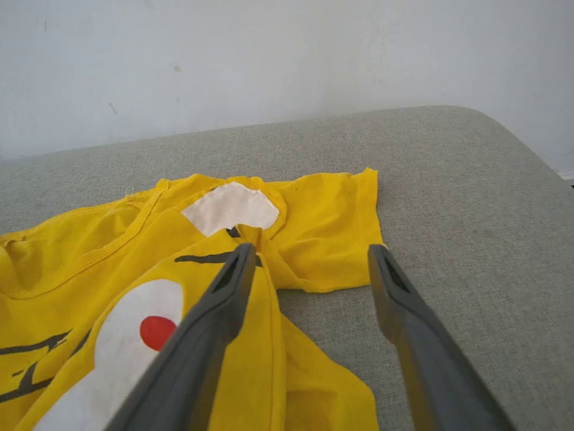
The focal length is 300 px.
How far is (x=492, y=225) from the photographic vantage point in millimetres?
234

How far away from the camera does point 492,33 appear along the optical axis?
16.49 inches

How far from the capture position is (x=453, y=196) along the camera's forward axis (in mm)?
261

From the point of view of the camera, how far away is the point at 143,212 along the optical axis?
26.0cm

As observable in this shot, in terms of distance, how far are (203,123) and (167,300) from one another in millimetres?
424

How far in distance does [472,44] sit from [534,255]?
0.38 meters

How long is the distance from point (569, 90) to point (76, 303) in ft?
2.54

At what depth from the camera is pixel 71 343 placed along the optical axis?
0.18 metres

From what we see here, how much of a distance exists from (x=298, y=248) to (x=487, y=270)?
141 millimetres

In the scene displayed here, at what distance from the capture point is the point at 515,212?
0.801ft

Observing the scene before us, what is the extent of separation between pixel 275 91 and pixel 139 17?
0.21 m

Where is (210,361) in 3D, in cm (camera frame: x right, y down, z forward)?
(-1.8, 3.5, 7.2)

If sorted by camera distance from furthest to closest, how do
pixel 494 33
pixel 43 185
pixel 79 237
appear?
pixel 494 33 > pixel 43 185 > pixel 79 237

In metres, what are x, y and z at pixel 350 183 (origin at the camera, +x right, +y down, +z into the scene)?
(0.055, -0.028, 0.255)

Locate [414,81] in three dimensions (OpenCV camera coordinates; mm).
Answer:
(212, -224, 475)

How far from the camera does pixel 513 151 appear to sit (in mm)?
317

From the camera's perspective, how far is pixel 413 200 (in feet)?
0.85

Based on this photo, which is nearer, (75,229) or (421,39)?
(75,229)

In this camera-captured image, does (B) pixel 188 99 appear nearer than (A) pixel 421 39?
No

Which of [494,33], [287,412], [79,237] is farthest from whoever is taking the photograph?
[494,33]

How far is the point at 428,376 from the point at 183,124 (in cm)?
53.9

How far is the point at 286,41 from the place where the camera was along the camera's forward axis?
1.404 ft
